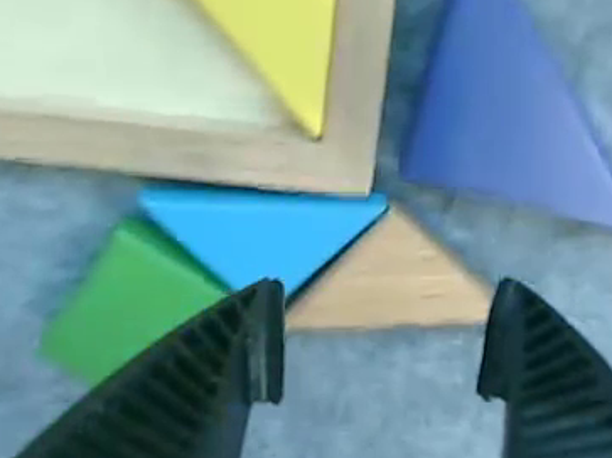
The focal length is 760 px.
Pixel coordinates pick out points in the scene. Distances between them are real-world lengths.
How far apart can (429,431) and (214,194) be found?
75 mm

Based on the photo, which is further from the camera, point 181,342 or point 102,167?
point 102,167

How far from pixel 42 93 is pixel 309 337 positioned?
74 mm

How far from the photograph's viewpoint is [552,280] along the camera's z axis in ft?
0.52

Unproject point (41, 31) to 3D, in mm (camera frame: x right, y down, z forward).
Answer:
(-49, -36, 139)

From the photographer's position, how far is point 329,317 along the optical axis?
0.15m

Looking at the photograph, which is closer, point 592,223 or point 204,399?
point 204,399

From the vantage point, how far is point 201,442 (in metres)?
0.10

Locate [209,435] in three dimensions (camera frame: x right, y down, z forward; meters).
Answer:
(-0.012, 0.025, 0.096)

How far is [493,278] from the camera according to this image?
160 millimetres

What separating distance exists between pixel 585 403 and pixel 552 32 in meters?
0.07

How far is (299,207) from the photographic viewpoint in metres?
0.15

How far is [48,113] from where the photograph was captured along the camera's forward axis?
143mm

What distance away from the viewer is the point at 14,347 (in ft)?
0.57

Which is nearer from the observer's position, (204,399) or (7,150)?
(204,399)

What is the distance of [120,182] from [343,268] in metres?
0.05

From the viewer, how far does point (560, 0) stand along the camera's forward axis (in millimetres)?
134
